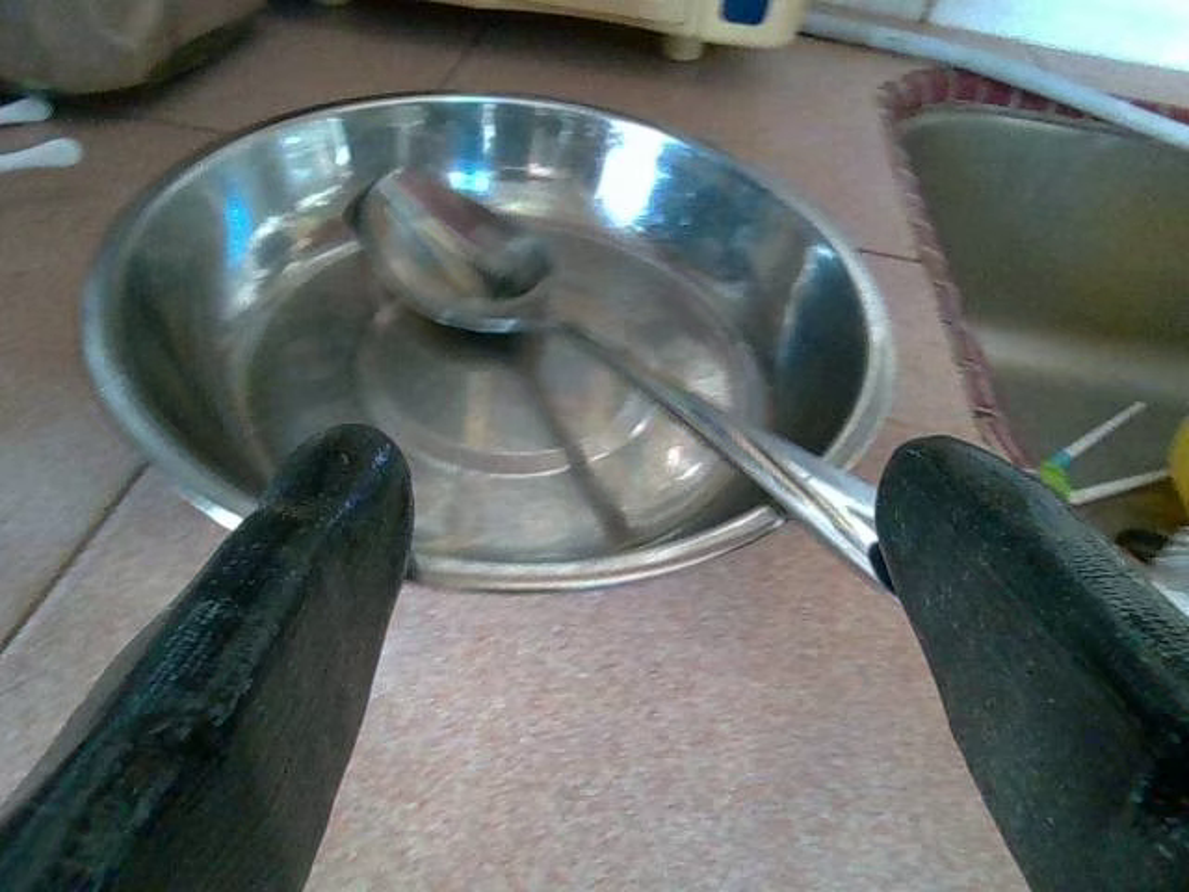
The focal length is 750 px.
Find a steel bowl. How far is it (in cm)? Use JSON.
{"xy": [242, 326], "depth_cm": 18.1}
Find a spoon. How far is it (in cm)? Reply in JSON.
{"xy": [459, 261], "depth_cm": 18.9}
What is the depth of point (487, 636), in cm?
13.8
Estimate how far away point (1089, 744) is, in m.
0.062
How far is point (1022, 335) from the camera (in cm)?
45.2
